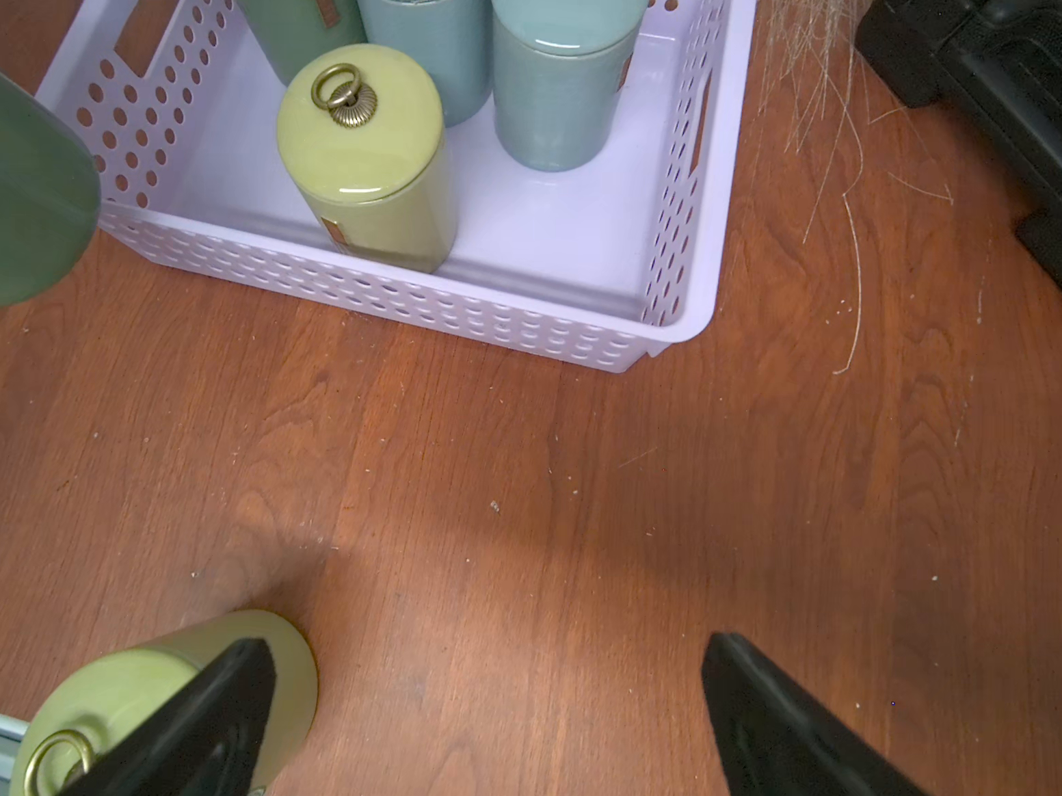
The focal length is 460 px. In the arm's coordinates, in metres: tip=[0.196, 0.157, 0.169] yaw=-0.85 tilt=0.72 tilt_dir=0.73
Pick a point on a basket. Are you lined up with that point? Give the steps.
Basket: pixel (578, 275)
Going straight down, the gripper lands at: (495, 584)
Gap right in the picture: about 0.051 m
Gap up in the picture: about 0.170 m
Picture right, in the arm's axes = (cos(yaw), sin(yaw)) = (cos(-0.85), sin(-0.85)) = (0.660, -0.751)
Picture up, in the arm's axes = (-sin(yaw), cos(yaw)) = (0.751, 0.660)
Move = gap right * picture right + gap up * picture up = 0.051 * (0.660, -0.751) + 0.170 * (0.751, 0.660) = (0.161, 0.074) m
Target = tip + move = (0.196, 0.157) + (0.161, 0.074) = (0.357, 0.231) m
Length of the move = sqrt(0.161^2 + 0.074^2) = 0.177 m
Lined up (within 0.02 m)? 0.177 >= 0.02, so no
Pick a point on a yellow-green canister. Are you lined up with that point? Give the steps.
Yellow-green canister: pixel (359, 126)
Going straight down, the gripper lands at: (495, 584)
Gap right in the picture: about -0.062 m
Gap up in the picture: about 0.186 m
Picture right, in the arm's axes = (cos(yaw), sin(yaw)) = (cos(-0.85), sin(-0.85)) = (0.660, -0.751)
Picture up, in the arm's axes = (-sin(yaw), cos(yaw)) = (0.751, 0.660)
Move = gap right * picture right + gap up * picture up = -0.062 * (0.660, -0.751) + 0.186 * (0.751, 0.660) = (0.099, 0.169) m
Target = tip + move = (0.196, 0.157) + (0.099, 0.169) = (0.295, 0.326) m
Length of the move = sqrt(0.099^2 + 0.169^2) = 0.196 m
Lined up (within 0.02 m)? 0.196 >= 0.02, so no
